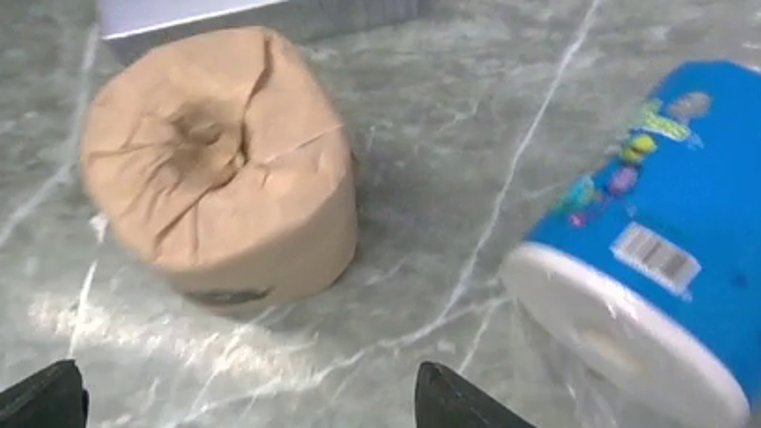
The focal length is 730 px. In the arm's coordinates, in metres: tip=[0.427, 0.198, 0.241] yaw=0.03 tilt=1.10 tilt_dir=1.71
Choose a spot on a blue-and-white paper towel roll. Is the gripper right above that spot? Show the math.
Blue-and-white paper towel roll: pixel (691, 265)
Going straight down, the gripper lands at: (363, 422)
Offset right in the picture ~ 0.126 m
Offset up in the picture ~ 0.049 m
Picture right, in the arm's axes = (cos(yaw), sin(yaw)) = (cos(0.03), sin(0.03)) = (1.000, 0.030)
Picture up, in the arm's axes = (-sin(yaw), cos(yaw)) = (-0.030, 1.000)
Move = offset right * picture right + offset up * picture up = 0.126 * (1.000, 0.030) + 0.049 * (-0.030, 1.000) = (0.125, 0.053) m
New position = tip + move = (0.427, 0.198) + (0.125, 0.053) = (0.552, 0.251) m
Distance to move = sqrt(0.125**2 + 0.053**2) = 0.136 m
Lined up (within 0.02 m)? 0.136 >= 0.02, so no
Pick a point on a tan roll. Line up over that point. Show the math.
Tan roll: pixel (214, 149)
Going straight down, the gripper lands at: (363, 422)
Offset right in the picture ~ -0.046 m
Offset up in the picture ~ 0.104 m
Picture right, in the arm's axes = (cos(yaw), sin(yaw)) = (cos(0.03), sin(0.03)) = (1.000, 0.030)
Picture up, in the arm's axes = (-sin(yaw), cos(yaw)) = (-0.030, 1.000)
Move = offset right * picture right + offset up * picture up = -0.046 * (1.000, 0.030) + 0.104 * (-0.030, 1.000) = (-0.049, 0.103) m
New position = tip + move = (0.427, 0.198) + (-0.049, 0.103) = (0.378, 0.301) m
Distance to move = sqrt((-0.049)**2 + 0.103**2) = 0.114 m
Lined up before moving (within 0.02 m)? 0.114 >= 0.02, so no
